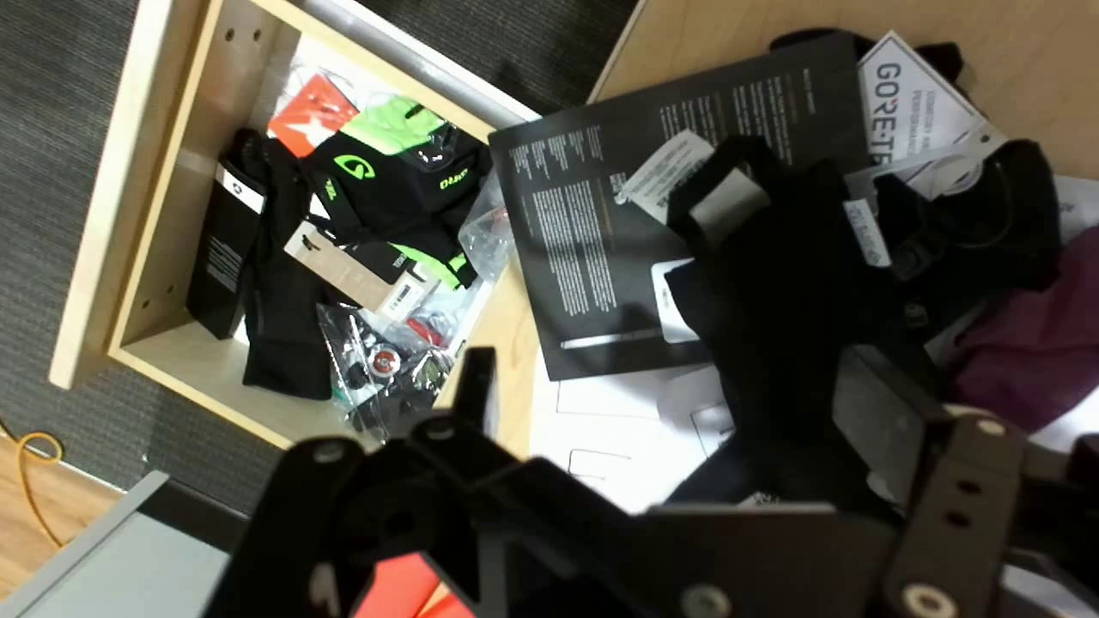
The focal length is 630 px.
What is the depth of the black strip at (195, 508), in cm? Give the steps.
Physical span ≈ 9.2 cm
Edges: (184, 533), (202, 494)
Apparent span = sqrt((202 - 184)^2 + (533 - 494)^2) = 43 px
Depth = focal length * physical span / apparent span = 630 * 9.2 / 43 = 134.8 cm
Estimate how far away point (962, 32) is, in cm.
25.2
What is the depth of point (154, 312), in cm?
54.6
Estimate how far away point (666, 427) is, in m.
0.325
